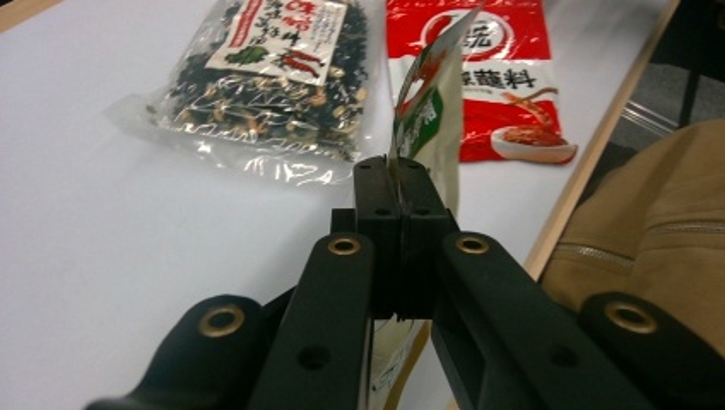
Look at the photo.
Operator: How far from the camera would you say point x=146, y=19 is in mm? Roughly is fine. Answer in JSON.
Robot: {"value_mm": 371}
Operator: Camera distance of point x=281, y=216 in mm? Roughly is fine. Answer in JSON.
Robot: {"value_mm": 271}
Operator: How far is point x=35, y=267 from me, looking through this camera in mm? Roughly is fine. Answer in JSON.
Robot: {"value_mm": 244}
Operator: How far off is point x=146, y=19 from point x=332, y=152 in mm? Roughly is fine. Answer in JSON.
Robot: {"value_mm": 260}
Operator: What's the camera's distance to point x=370, y=151 in mm? Roughly is fine. Answer in JSON.
Robot: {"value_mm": 302}
Operator: Estimate the camera's range to point x=332, y=152. Use mm. Roughly is fine. Answer in JSON.
Robot: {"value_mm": 284}
Operator: Tell me how far into the scene point x=370, y=234 sits, measured from the camera. Use mm. Roughly is fine. Answer in JSON.
Robot: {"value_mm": 87}
